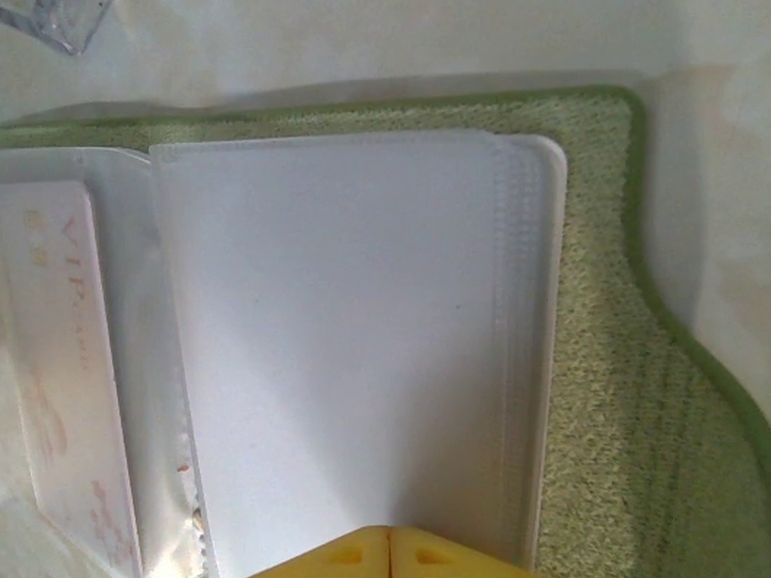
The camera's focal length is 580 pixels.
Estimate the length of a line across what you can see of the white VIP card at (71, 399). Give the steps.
Physical size ≈ 8.8 cm
Edge pixels: (35, 182), (99, 563)
Apparent size = √((99 − 35)² + (563 − 182)²) = 386 px
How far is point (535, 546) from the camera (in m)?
0.082
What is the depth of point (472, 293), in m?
0.075
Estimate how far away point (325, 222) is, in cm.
8.4
